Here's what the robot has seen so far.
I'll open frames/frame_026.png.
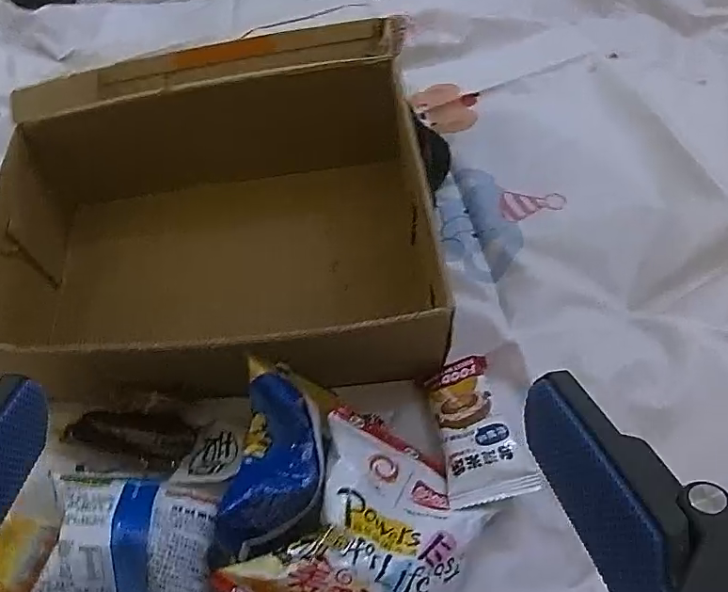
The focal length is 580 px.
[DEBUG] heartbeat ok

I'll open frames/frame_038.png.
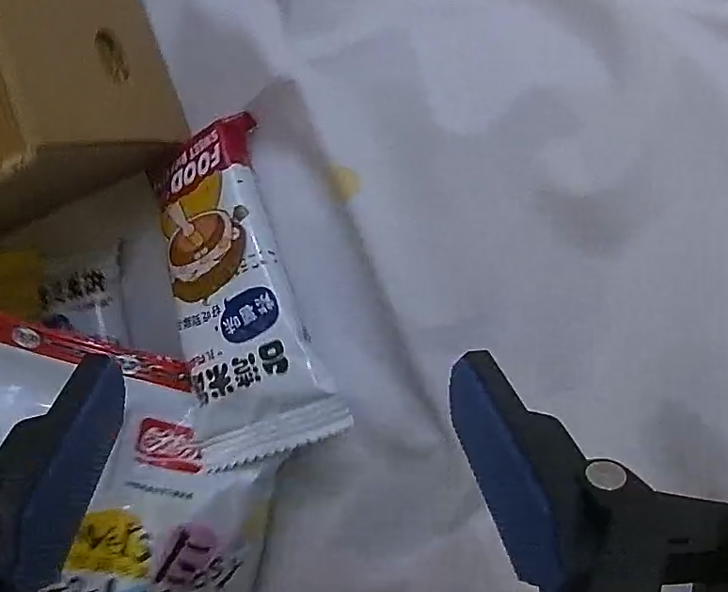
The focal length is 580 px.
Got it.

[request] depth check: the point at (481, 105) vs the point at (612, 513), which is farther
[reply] The point at (481, 105).
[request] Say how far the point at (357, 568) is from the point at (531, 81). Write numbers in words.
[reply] Sixteen centimetres.
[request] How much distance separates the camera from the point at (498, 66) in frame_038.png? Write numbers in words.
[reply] Seventeen centimetres.
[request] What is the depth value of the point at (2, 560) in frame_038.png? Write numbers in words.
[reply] Six centimetres.
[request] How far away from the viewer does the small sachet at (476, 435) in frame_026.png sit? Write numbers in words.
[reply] Twenty-nine centimetres.
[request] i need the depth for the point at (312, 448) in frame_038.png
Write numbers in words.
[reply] Eighteen centimetres.
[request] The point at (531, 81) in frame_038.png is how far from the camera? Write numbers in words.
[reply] Seventeen centimetres.
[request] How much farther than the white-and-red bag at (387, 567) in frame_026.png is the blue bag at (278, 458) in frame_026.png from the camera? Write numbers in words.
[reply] Three centimetres.
